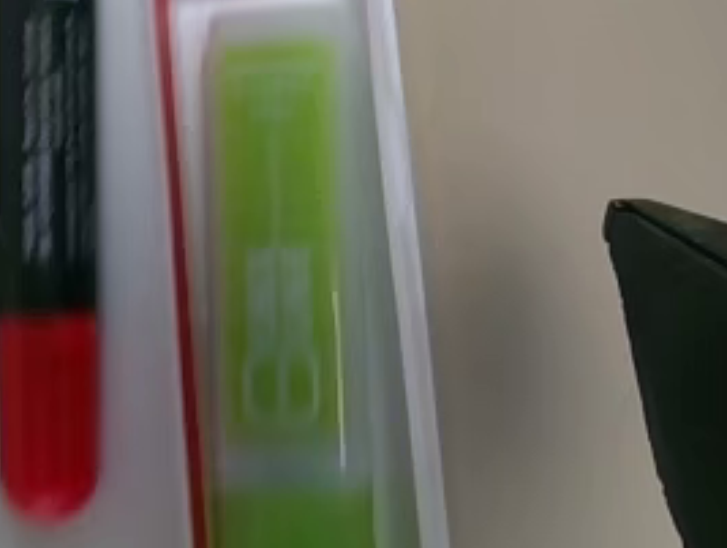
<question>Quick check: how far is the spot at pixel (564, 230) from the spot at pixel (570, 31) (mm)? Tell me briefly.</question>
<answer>34 mm or so.</answer>
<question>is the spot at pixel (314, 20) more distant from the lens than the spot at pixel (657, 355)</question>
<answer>yep</answer>
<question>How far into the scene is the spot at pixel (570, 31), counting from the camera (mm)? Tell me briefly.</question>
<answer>Looks like 187 mm.</answer>
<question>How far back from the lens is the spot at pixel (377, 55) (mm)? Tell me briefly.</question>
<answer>182 mm from the camera.</answer>
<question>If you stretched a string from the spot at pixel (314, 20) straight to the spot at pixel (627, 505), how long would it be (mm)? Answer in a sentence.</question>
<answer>I get 94 mm.</answer>
